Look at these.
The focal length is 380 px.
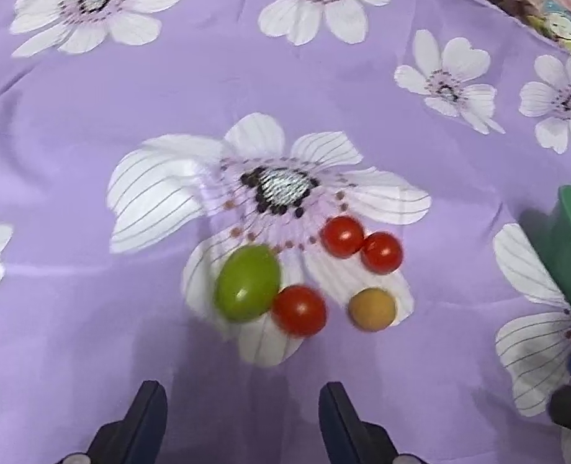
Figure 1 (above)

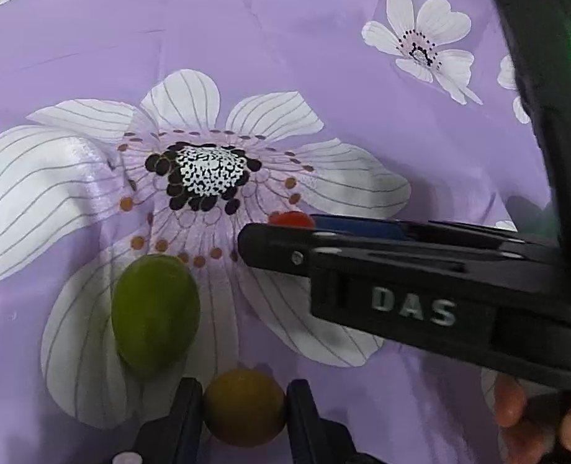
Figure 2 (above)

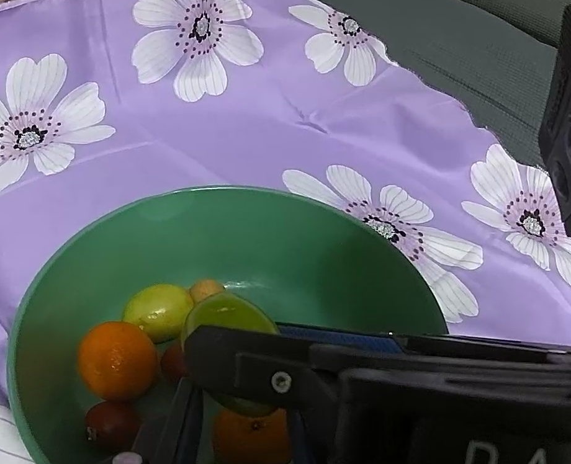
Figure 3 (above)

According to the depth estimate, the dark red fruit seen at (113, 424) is 0.14 metres from the camera.
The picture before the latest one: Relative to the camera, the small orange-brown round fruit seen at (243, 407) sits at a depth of 0.10 metres.
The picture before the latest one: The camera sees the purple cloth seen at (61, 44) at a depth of 0.24 metres.
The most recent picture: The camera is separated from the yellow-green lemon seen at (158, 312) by 0.21 metres.
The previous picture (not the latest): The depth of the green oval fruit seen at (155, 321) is 0.12 metres.
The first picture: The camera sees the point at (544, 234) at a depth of 0.31 metres.
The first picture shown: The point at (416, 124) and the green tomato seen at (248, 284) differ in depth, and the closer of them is the green tomato seen at (248, 284).
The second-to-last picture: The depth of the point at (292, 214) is 0.18 metres.
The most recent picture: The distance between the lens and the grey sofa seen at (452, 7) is 0.60 metres.
